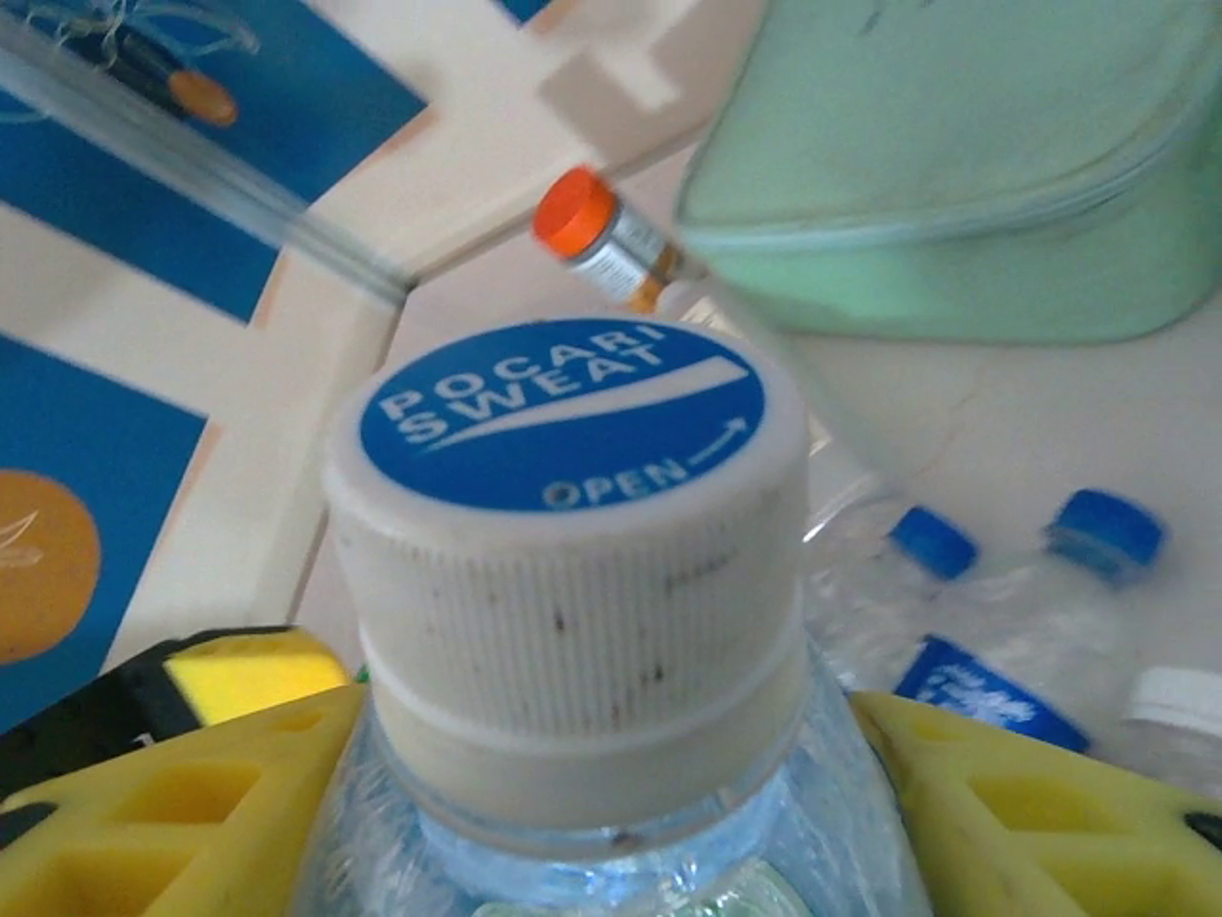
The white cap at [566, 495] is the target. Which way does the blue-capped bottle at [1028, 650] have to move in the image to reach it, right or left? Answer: left
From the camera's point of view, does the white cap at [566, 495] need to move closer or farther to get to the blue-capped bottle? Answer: farther
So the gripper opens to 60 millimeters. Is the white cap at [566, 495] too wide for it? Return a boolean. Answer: false
